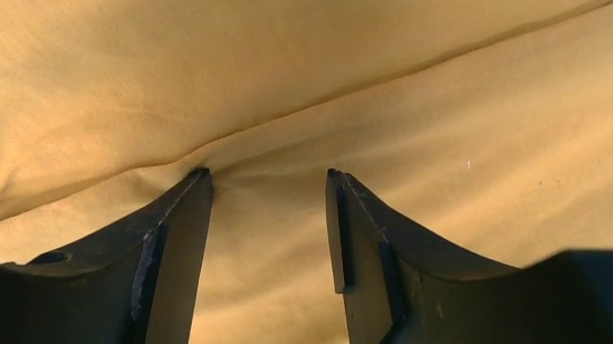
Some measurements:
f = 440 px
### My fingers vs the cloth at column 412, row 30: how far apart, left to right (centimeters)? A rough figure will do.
5 right

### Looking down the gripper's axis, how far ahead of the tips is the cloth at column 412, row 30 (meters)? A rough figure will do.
0.03

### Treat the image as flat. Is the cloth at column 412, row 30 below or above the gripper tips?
above

